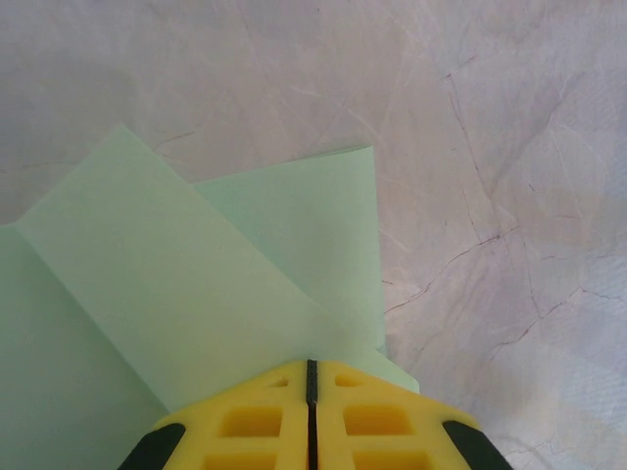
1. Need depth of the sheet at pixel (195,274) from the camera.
around 7.0 cm
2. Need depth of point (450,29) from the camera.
around 9.6 cm
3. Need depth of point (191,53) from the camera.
around 6.4 cm
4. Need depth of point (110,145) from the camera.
around 6.1 cm
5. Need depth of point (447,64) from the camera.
around 9.8 cm
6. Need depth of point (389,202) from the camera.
around 9.7 cm
